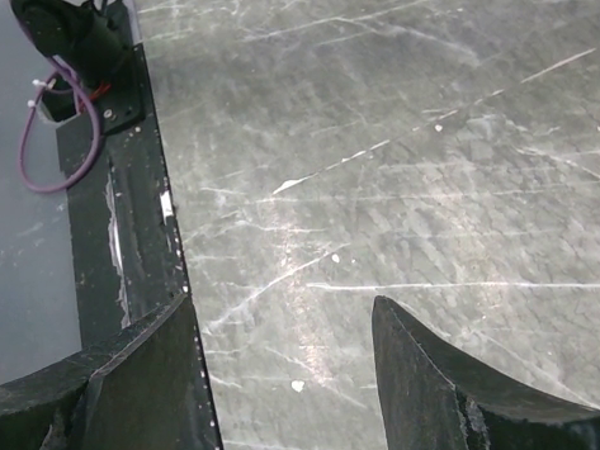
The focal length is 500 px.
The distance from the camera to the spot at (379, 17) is 50 cm.
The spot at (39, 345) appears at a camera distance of 48 cm.
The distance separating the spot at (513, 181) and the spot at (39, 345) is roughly 45 cm.
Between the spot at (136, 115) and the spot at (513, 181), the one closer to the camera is the spot at (513, 181).
